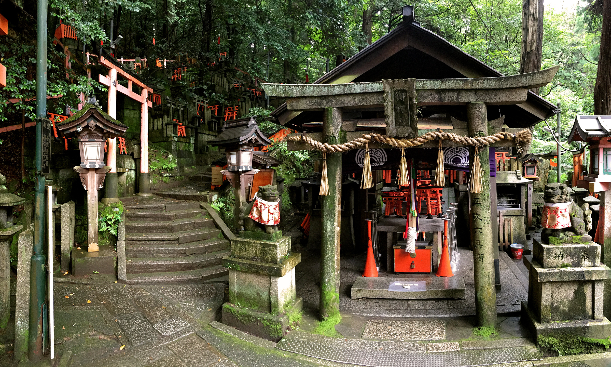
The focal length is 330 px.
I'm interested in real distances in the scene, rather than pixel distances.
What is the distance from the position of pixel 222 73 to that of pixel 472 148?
18.7 m

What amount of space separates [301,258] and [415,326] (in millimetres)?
4941

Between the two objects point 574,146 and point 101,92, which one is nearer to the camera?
point 101,92

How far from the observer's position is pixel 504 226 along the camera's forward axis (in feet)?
35.4

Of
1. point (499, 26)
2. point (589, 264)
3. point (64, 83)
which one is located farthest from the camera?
point (499, 26)

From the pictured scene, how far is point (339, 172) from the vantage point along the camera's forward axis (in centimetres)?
585

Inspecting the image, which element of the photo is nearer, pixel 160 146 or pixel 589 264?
pixel 589 264

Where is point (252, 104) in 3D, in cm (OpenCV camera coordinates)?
(-353, -526, 2208)

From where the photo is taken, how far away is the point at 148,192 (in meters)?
13.1

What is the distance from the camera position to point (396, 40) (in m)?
5.93

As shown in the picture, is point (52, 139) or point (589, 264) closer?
point (589, 264)

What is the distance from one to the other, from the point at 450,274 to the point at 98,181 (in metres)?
9.10

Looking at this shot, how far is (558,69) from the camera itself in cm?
457

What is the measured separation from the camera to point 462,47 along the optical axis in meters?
17.3

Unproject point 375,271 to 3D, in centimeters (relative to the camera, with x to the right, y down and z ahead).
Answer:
(163, 205, 772)

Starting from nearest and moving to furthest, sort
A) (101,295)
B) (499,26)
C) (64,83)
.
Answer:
(101,295) → (64,83) → (499,26)

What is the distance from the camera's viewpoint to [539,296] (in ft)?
16.7

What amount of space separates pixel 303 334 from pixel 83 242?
24.4 feet

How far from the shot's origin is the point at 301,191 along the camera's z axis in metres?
19.1

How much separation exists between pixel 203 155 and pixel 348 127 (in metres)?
14.2

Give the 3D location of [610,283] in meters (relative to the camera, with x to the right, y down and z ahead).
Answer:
(5.22, 1.70, 5.65)

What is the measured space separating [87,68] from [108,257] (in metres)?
6.32

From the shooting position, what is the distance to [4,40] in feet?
28.6
